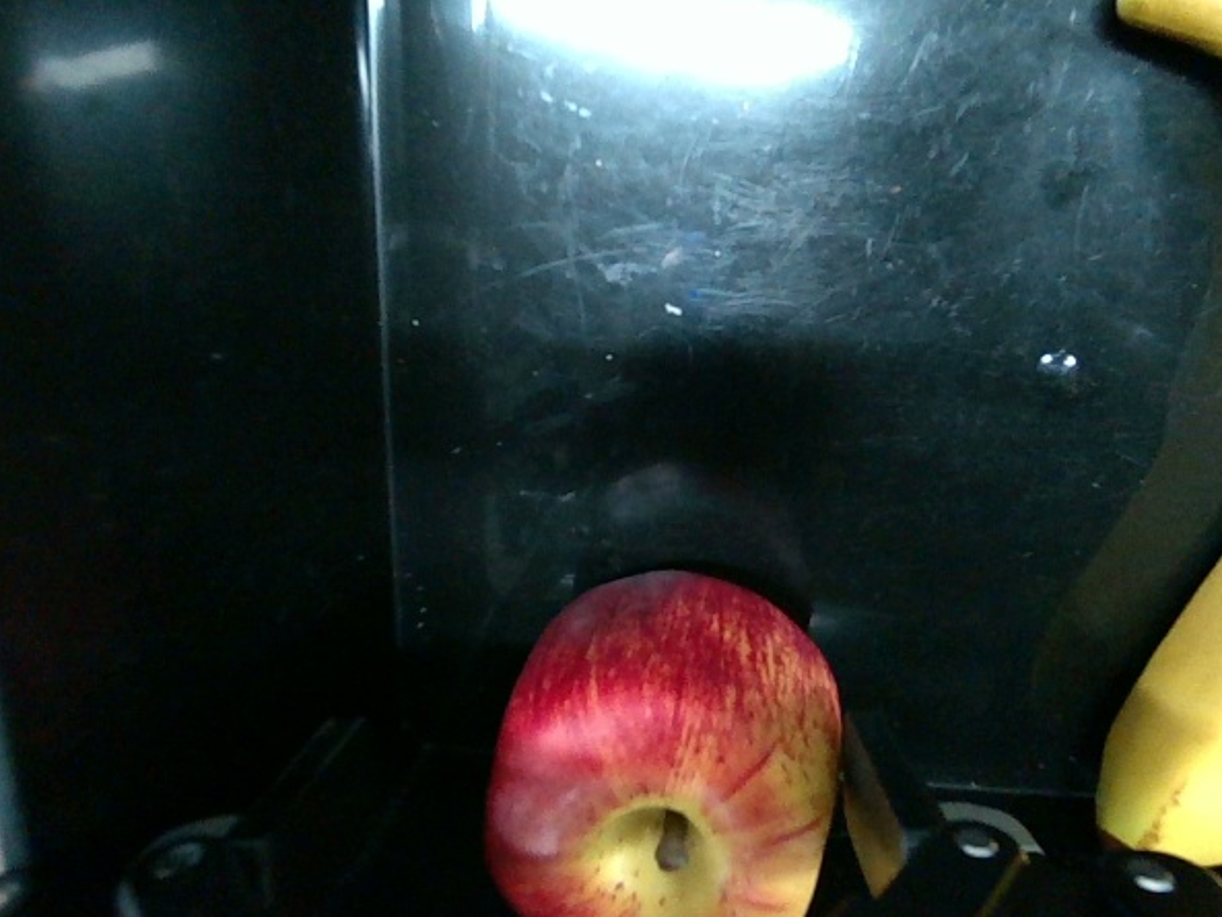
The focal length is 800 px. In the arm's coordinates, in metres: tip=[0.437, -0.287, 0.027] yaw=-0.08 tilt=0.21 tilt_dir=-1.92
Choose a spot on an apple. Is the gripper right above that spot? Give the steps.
Apple: pixel (666, 751)
Where the gripper would land: (613, 733)
Error right in the image: about 0.013 m
Error up in the image: about 0.017 m (measured parallel to the ground, though from here the point appears below the landing spot)
Image right, in the arm's axes = (cos(yaw), sin(yaw)) = (cos(-0.08), sin(-0.08)) = (0.997, -0.080)
Image up, in the arm's axes = (-sin(yaw), cos(yaw)) = (0.080, 0.997)
Move = error right * image right + error up * image up = 0.013 * (0.997, -0.080) + 0.017 * (0.080, 0.997) = (0.014, 0.016) m
New position = tip + move = (0.437, -0.287) + (0.014, 0.016) = (0.451, -0.271) m
Distance to move = sqrt(0.014^2 + 0.016^2) = 0.021 m
Lined up (within 0.02 m)? 0.021 >= 0.02, so no
